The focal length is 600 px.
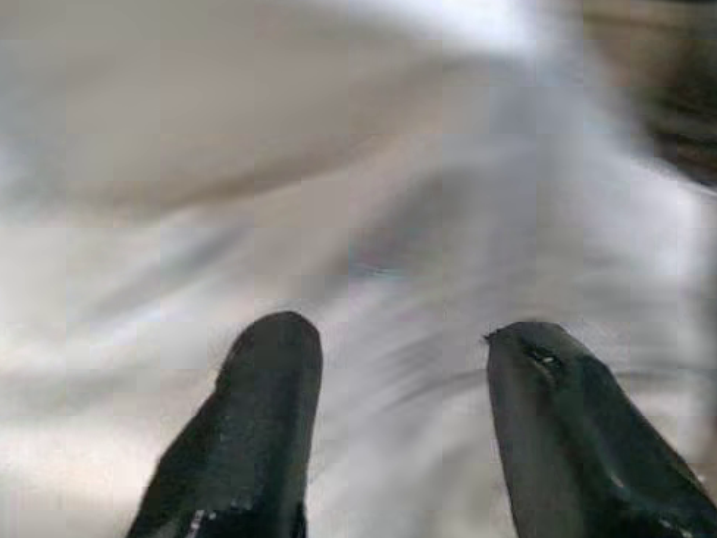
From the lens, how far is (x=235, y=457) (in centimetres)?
6.3

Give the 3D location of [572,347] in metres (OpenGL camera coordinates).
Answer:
(0.030, -0.011, -0.084)

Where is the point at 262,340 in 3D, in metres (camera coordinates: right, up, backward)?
(-0.014, -0.011, -0.087)

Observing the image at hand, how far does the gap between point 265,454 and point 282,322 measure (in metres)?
0.032

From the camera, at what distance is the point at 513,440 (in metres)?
0.090

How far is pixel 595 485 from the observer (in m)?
0.061

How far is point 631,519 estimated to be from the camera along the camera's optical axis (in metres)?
0.058

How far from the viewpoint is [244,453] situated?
64mm

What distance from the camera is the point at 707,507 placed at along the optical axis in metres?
0.061

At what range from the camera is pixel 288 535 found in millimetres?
64

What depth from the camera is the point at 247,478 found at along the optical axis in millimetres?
61

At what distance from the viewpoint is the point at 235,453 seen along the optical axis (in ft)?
0.209

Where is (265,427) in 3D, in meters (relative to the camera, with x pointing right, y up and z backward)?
(-0.011, -0.018, -0.068)
